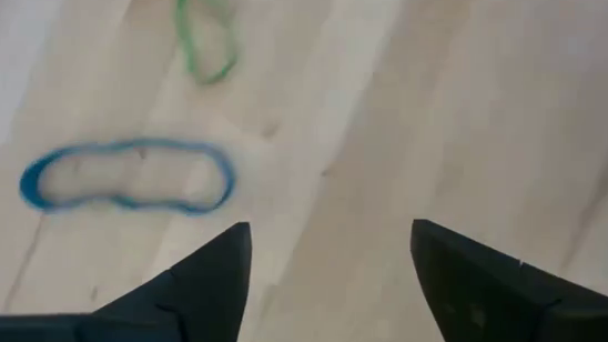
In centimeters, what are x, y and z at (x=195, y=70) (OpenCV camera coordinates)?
(-8.1, -7.5, 26.6)

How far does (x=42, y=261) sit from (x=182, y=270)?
0.864 feet

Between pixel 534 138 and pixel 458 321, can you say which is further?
pixel 534 138

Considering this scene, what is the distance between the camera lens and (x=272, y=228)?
267 millimetres

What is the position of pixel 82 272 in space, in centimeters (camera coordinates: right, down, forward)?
(-16.7, 7.7, 26.6)

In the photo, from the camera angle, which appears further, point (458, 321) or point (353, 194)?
point (353, 194)

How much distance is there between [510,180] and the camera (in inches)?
10.57

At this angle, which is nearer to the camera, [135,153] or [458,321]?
[458,321]

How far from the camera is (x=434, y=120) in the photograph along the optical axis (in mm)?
268

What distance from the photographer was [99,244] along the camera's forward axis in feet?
0.872

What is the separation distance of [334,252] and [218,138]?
12.1 centimetres

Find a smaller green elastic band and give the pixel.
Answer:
[206, 33]

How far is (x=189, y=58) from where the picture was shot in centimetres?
26.5

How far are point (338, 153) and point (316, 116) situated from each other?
0.032 metres

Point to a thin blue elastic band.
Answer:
(128, 174)

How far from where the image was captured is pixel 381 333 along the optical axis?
10.57 inches

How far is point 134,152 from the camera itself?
10.45 inches

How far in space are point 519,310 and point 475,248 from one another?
22mm

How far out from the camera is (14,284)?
0.871 feet
